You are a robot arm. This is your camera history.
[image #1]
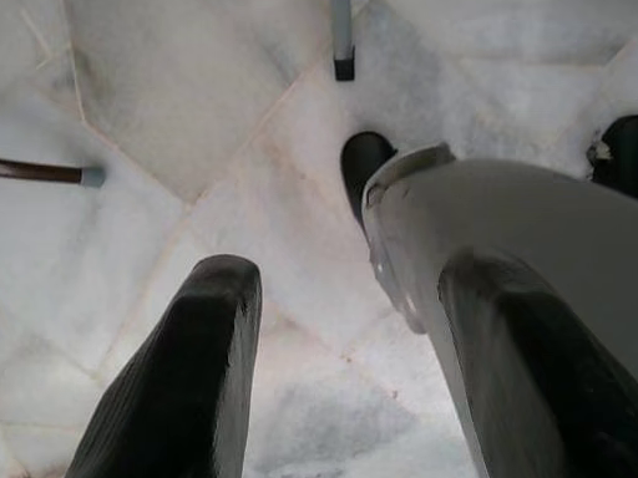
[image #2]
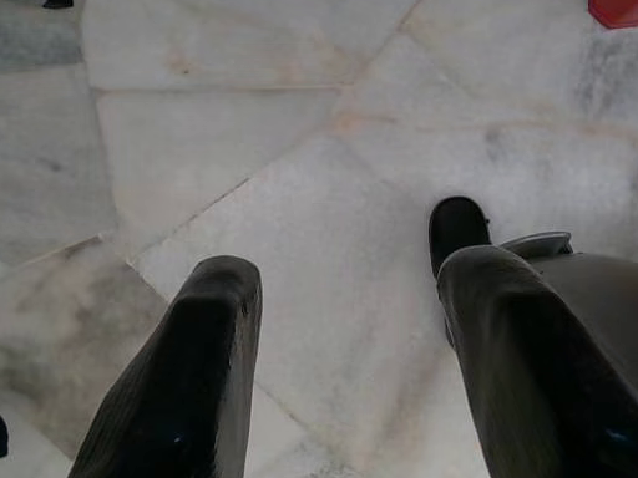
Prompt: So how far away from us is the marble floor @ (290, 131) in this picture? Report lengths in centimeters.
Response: Roughly 64.8 centimetres.

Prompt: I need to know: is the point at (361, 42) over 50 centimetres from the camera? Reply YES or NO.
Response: YES.

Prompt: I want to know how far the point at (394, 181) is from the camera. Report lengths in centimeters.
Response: Roughly 63.3 centimetres.

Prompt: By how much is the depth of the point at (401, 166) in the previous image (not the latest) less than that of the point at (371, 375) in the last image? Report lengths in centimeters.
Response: 31.9 centimetres.

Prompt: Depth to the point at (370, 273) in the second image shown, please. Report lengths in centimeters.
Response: Roughly 64.9 centimetres.

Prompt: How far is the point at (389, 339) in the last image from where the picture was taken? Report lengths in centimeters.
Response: Roughly 65.1 centimetres.

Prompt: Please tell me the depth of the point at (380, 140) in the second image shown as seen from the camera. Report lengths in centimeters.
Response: Roughly 63.2 centimetres.

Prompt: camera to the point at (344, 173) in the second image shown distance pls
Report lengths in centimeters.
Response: Roughly 64.3 centimetres.

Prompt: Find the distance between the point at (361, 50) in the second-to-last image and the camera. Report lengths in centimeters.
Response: Roughly 58.5 centimetres.

